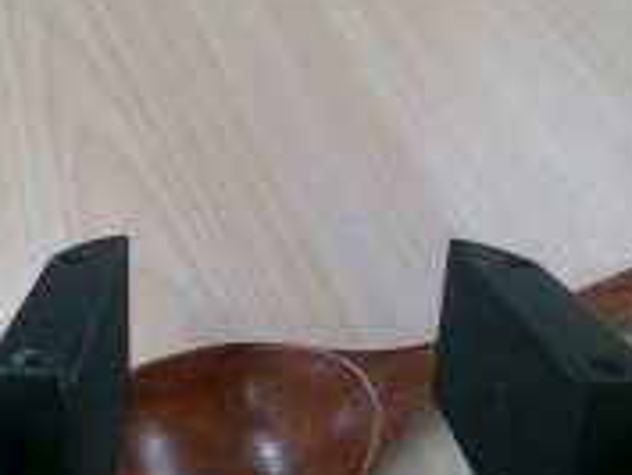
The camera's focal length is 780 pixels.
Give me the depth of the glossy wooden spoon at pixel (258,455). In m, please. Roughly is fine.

0.14

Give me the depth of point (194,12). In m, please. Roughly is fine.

0.21

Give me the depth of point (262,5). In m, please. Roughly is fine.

0.21

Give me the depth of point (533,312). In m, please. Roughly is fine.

0.09

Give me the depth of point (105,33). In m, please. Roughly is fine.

0.20

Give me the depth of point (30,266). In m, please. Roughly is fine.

0.17

